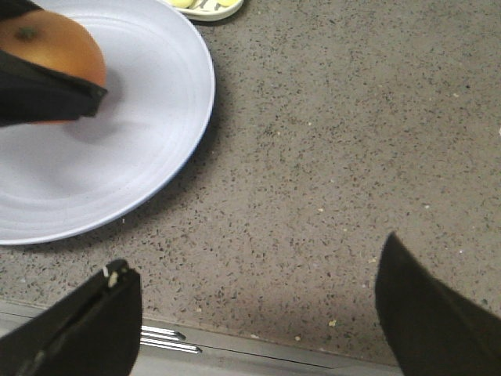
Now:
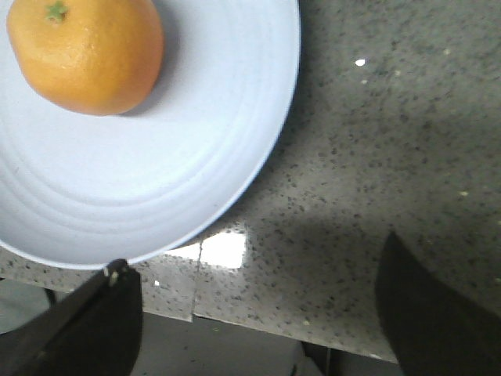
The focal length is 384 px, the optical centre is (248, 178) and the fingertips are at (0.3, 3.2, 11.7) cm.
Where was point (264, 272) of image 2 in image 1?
[168, 268]
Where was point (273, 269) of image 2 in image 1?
[176, 266]
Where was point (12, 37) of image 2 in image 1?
out of view
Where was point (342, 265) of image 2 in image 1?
[233, 261]
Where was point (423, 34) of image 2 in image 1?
[295, 113]
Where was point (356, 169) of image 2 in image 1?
[248, 192]
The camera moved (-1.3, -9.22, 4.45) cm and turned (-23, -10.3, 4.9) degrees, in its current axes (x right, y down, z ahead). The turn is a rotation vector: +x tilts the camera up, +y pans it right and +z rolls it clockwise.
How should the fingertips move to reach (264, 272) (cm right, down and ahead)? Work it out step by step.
Match in image 1: (168, 268)
Lens distortion: small
Without the rotation = (168, 268) rotated by (23, 10.3, -4.9) degrees = (241, 115)
Parallax in y = 115 − 272 = -157 px
Pixels from centre = 115 − 178 = -63 px
Depth = (focal length × move down − pixels from centre × move ahead) / parallax = (384 × (-9.22) − (-63) × 4.45) / (-157) = (-3540.48 − (-280.35)) / (-157) = -3260.13 / (-157) = 20.8 cm
Right of the camera = (x − centre x) × depth / focal length = (264 − 248) × 20.8 / 384 = 0.9 cm
Down from the camera = (y − centre y) × depth / focal length = (272 − 178) × 20.8 / 384 = 5.1 cm
Offset = (right, down, depth) − fingertips = (0.9, 5.1, 20.8) − (0.3, 3.2, 11.7) = (0.6, 1.9, 9.1) cm
Would closing now pinch that exact spot? no
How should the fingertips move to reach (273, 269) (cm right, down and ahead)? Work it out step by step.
Match in image 1: (176, 266)
Lens distortion: small
Without the rotation = (176, 266) rotated by (23, 10.3, -4.9) degrees = (248, 112)
Parallax in y = 112 − 269 = -157 px
Pixels from centre = 112 − 178 = -66 px
Depth = (focal length × move down − pixels from centre × move ahead) / parallax = (384 × (-9.22) − (-66) × 4.45) / (-157) = (-3540.48 − (-293.7)) / (-157) = -3246.78 / (-157) = 20.7 cm
Right of the camera = (x − centre x) × depth / focal length = (273 − 248) × 20.7 / 384 = 1.3 cm
Down from the camera = (y − centre y) × depth / focal length = (269 − 178) × 20.7 / 384 = 4.9 cm
Offset = (right, down, depth) − fingertips = (1.3, 4.9, 20.7) − (0.3, 3.2, 11.7) = (1.0, 1.7, 9.0) cm
Would closing now pinch that exact spot? no
